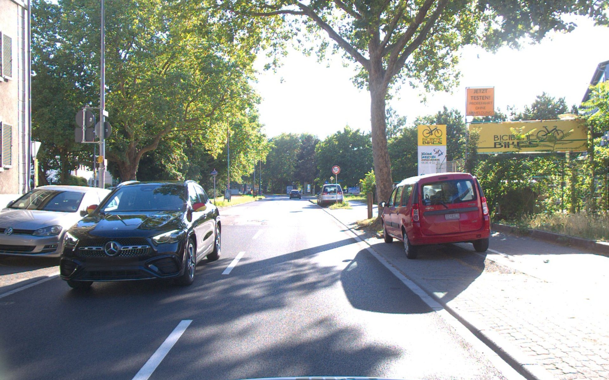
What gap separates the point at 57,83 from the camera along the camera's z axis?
38.8m

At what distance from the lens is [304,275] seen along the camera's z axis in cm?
857

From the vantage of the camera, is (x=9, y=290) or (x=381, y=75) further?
(x=381, y=75)

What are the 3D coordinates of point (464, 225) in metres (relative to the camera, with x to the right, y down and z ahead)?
(3.03, 0.73, 10.03)

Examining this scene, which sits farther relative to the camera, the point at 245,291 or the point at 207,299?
the point at 245,291

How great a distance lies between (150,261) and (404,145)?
6396cm

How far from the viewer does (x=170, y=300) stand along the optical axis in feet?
22.6

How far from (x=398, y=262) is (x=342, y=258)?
1.23 meters

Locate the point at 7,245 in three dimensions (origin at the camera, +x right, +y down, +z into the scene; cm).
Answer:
(-563, 105, 955)

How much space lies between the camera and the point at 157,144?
45.6 metres

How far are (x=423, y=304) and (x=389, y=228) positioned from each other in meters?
6.37

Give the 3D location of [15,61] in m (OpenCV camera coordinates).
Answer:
(-10.10, -4.10, 17.60)

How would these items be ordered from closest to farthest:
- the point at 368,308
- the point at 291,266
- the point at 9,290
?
1. the point at 368,308
2. the point at 9,290
3. the point at 291,266

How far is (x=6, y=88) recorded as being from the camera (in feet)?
55.7

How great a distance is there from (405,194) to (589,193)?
350 inches

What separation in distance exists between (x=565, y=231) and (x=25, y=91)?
58.2 feet

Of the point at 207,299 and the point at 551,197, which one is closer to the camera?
the point at 207,299

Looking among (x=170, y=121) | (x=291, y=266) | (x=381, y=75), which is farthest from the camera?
(x=170, y=121)

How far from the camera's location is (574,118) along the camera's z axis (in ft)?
59.2

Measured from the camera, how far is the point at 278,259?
34.7ft

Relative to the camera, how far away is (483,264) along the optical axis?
30.4ft

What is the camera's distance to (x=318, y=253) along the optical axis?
37.7 feet

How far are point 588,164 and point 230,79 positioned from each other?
29668mm
